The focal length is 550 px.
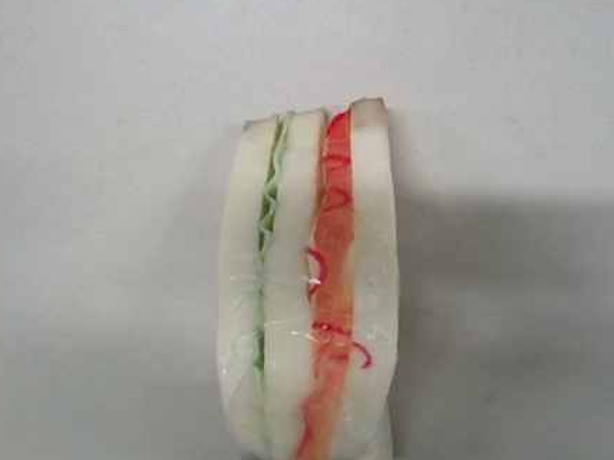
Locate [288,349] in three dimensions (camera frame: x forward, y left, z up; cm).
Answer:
(13.7, 0.4, -3.0)

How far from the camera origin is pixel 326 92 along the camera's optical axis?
0.623 ft

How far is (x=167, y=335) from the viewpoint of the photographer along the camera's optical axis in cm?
21.8

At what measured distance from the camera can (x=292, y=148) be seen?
178mm

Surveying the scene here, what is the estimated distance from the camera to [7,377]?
9.13 inches

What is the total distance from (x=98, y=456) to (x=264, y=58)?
179mm

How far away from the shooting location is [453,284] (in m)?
0.198

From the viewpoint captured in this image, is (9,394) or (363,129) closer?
(363,129)

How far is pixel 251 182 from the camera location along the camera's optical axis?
17.2 cm

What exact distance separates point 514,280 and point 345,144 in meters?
0.080

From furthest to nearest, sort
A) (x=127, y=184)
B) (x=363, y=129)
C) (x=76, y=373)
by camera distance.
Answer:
(x=76, y=373) → (x=127, y=184) → (x=363, y=129)

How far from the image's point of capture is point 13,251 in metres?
0.219

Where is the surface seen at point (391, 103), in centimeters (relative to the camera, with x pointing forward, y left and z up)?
(18.8, -2.9, 4.3)

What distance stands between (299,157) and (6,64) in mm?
112

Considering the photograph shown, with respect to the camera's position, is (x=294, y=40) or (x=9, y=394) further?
(x=9, y=394)

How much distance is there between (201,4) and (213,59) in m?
0.017

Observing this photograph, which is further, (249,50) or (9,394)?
(9,394)

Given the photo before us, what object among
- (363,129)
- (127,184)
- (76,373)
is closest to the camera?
(363,129)

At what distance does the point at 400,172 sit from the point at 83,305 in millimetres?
133

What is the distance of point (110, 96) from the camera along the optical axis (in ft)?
0.657

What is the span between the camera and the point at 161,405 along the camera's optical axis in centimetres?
22.6

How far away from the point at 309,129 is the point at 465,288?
8.1cm

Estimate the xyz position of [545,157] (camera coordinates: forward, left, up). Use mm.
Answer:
(184, -82, 25)
